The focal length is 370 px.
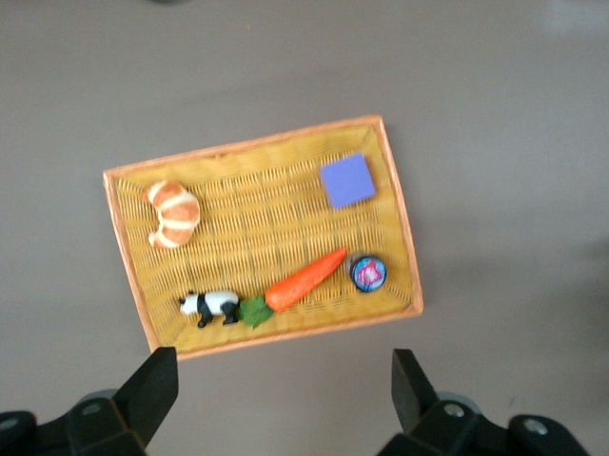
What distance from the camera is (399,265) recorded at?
0.536m

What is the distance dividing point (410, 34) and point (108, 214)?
0.540 meters

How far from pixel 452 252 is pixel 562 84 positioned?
0.306 metres

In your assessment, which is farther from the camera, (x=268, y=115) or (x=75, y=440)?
(x=268, y=115)

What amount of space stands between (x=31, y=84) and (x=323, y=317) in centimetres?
56.9

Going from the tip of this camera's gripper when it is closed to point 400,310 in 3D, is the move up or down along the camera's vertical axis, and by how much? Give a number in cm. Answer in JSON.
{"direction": "down", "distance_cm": 4.9}

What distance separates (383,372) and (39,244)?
0.579 metres

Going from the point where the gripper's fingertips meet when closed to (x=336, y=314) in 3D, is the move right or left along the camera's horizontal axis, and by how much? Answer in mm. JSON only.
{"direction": "right", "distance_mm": 53}

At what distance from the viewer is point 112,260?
57.6cm

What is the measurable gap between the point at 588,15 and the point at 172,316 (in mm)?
775

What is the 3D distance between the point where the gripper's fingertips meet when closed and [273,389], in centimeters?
46.5

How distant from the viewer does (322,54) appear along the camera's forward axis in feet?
1.829

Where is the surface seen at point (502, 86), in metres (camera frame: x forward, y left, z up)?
(0.559, -0.299, 0.223)

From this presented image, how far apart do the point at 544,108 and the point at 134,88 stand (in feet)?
2.067

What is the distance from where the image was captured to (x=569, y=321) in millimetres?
580

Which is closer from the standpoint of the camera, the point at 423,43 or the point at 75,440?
the point at 75,440

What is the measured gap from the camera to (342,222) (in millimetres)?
565

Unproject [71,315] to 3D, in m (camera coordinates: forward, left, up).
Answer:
(0.581, 0.374, -0.133)

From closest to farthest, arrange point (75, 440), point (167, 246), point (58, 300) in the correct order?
point (75, 440) < point (167, 246) < point (58, 300)

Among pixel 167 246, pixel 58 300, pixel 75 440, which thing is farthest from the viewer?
pixel 58 300

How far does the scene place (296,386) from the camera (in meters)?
0.587

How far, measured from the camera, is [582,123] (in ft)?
1.844

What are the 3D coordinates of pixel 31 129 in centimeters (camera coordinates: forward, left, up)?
(56.4, 42.6, 15.9)

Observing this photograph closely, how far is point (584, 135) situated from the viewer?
0.563 metres

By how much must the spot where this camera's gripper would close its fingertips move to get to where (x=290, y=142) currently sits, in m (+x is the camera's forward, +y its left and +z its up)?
(0.342, 0.013, 0.186)

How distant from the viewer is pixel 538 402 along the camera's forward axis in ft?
1.930
